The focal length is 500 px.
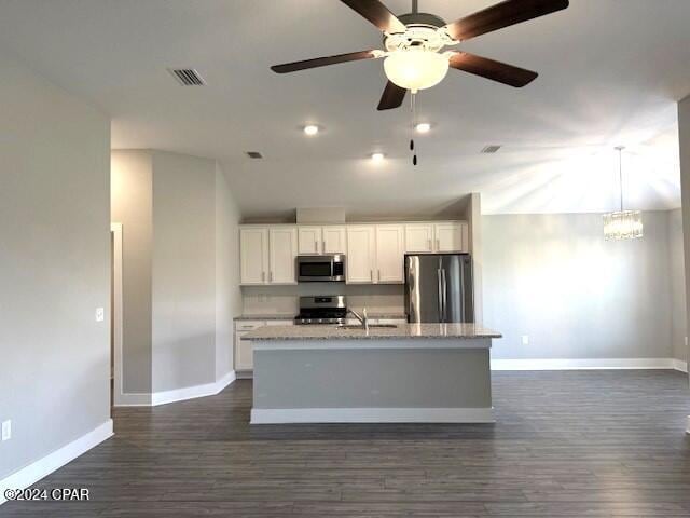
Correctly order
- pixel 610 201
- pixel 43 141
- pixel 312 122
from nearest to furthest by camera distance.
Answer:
1. pixel 43 141
2. pixel 312 122
3. pixel 610 201

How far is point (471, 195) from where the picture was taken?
689 cm

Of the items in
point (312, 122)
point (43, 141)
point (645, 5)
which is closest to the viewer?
point (645, 5)

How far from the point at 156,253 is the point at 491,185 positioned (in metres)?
4.28

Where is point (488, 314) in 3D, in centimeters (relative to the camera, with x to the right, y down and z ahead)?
(209, 81, 723)

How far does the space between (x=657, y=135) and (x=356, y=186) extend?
345 centimetres

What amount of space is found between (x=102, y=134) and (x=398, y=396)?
350 centimetres

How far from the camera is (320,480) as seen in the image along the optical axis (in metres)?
3.25

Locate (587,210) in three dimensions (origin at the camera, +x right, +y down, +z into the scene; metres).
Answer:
(3.49, -0.69, 7.19)

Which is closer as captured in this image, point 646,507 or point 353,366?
point 646,507

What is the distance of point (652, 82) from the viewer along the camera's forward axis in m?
3.68

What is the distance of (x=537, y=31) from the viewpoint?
291 cm

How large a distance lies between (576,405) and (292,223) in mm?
4327

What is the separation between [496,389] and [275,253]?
11.2 feet

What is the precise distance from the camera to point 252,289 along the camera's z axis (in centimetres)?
726

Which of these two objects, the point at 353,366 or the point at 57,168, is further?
the point at 353,366

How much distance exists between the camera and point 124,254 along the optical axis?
17.4ft

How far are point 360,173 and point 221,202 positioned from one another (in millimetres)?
1790

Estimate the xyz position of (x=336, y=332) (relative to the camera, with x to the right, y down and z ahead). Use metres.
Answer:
(-0.08, 0.69, 4.62)

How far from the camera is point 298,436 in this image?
4.21 m

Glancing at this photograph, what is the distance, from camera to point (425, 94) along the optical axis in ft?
12.8

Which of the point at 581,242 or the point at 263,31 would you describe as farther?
the point at 581,242

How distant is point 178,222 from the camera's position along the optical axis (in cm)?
553
